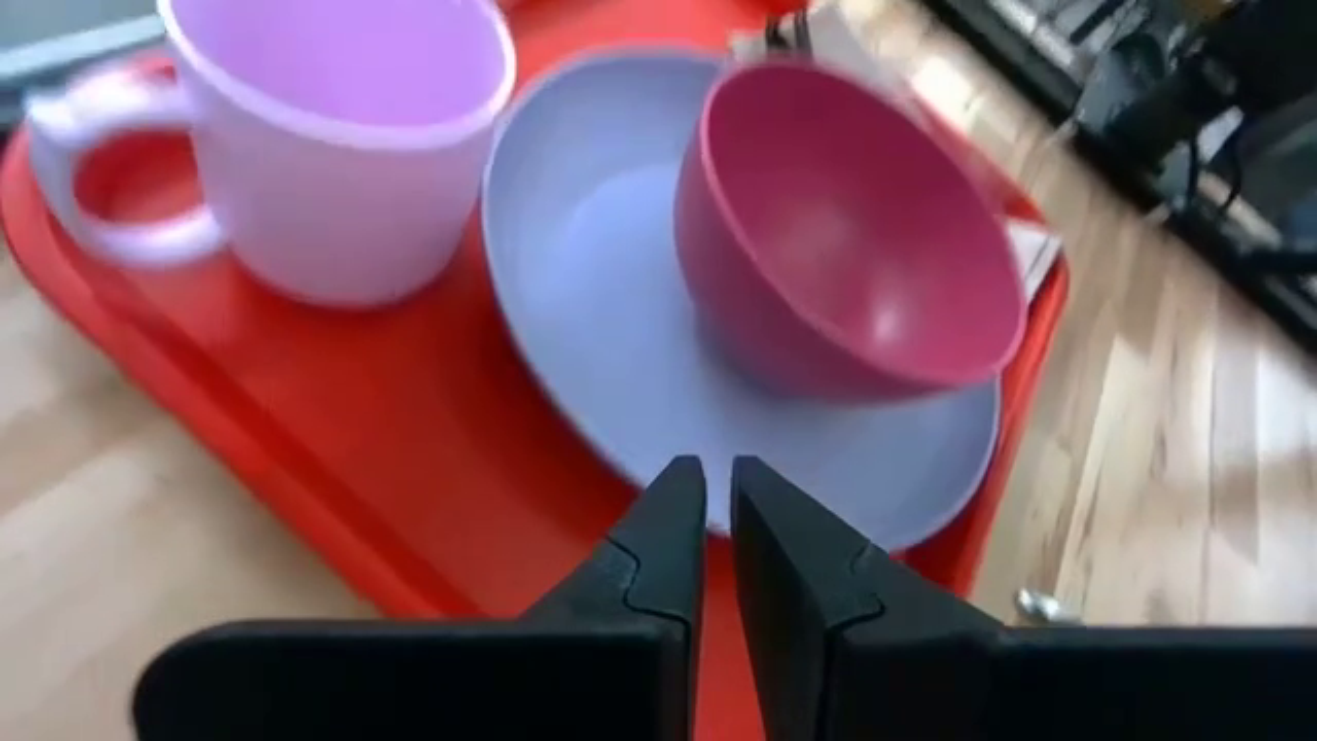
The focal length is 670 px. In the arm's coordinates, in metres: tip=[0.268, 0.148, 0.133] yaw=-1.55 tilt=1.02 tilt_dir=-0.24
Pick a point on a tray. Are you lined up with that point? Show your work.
Tray: pixel (377, 414)
Where the gripper would land if lowered straight down: (531, 666)
Error right in the image ≈ -0.063 m
Error up in the image ≈ 0.073 m
Image right, in the arm's axes = (cos(yaw), sin(yaw)) = (cos(-1.55), sin(-1.55)) = (0.021, -1.000)
Image up, in the arm's axes = (-sin(yaw), cos(yaw)) = (1.000, 0.021)
Move = error right × image right + error up × image up = -0.063 × (0.021, -1.000) + 0.073 × (1.000, 0.021) = (0.072, 0.065) m
Target = tip + move = (0.268, 0.148) + (0.072, 0.065) = (0.340, 0.213) m
Length of the move = √(0.072² + 0.065²) = 0.097 m
Lined up (within 0.02 m)? 0.097 ≥ 0.02, so no
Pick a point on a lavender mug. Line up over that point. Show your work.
Lavender mug: pixel (336, 99)
Where the gripper would land if lowered straight down: (531, 666)
Error right in the image ≈ -0.103 m
Error up in the image ≈ 0.167 m
Image right, in the arm's axes = (cos(yaw), sin(yaw)) = (cos(-1.55), sin(-1.55)) = (0.021, -1.000)
Image up, in the arm's axes = (-sin(yaw), cos(yaw)) = (1.000, 0.021)
Move = error right × image right + error up × image up = -0.103 × (0.021, -1.000) + 0.167 × (1.000, 0.021) = (0.165, 0.107) m
Target = tip + move = (0.268, 0.148) + (0.165, 0.107) = (0.433, 0.255) m
Length of the move = √(0.165² + 0.107²) = 0.197 m
Lined up before the move (within 0.02 m)? 0.197 ≥ 0.02, so no
